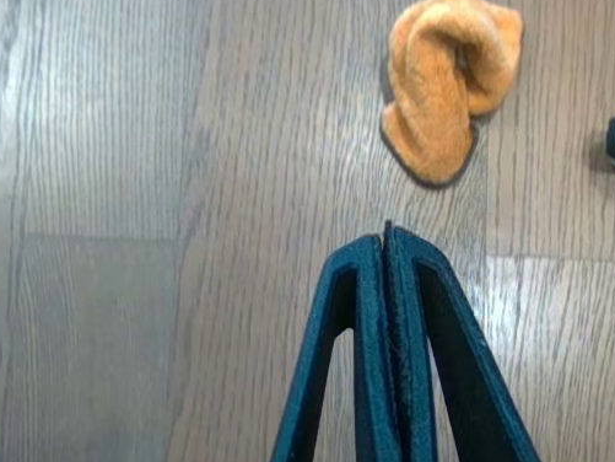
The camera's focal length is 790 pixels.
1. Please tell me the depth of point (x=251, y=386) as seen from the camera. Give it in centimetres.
62.7 cm
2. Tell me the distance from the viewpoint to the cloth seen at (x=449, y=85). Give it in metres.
0.629 m
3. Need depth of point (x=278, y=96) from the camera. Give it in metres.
0.674 m
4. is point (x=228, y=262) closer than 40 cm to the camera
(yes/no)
no
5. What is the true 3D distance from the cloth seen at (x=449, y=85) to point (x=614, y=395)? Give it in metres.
0.283 m
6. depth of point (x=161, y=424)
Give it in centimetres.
62.2 cm
